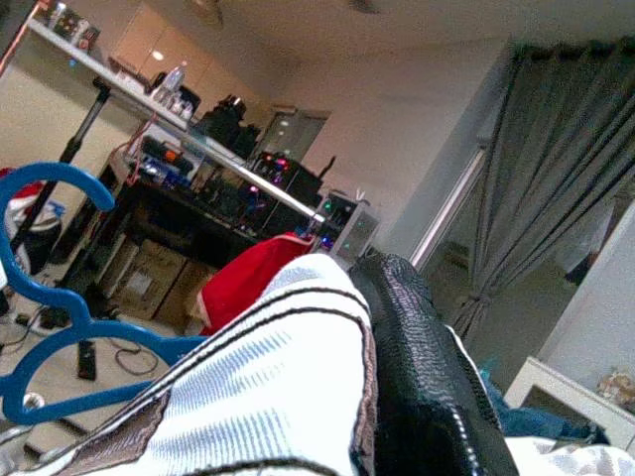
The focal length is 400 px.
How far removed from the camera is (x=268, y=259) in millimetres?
951

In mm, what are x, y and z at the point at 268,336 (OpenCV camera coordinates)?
(-8, 17, 67)

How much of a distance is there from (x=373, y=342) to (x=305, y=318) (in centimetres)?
1.2

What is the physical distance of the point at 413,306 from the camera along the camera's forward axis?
7.1 centimetres

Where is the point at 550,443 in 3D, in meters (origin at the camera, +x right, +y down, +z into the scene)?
(0.278, 0.249, 0.478)

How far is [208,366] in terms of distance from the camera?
7.1cm

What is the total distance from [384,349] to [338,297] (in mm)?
12

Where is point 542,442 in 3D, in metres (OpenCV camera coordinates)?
(0.270, 0.250, 0.481)

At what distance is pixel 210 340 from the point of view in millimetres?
75

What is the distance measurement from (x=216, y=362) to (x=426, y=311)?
1.49 inches

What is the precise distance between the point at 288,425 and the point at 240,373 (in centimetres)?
1.2

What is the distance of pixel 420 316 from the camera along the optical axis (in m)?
0.07

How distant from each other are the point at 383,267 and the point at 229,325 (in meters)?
0.03

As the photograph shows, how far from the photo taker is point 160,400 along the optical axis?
73 millimetres

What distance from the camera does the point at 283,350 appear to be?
0.06m

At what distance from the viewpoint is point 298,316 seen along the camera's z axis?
0.221 ft

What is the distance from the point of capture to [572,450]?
0.46m
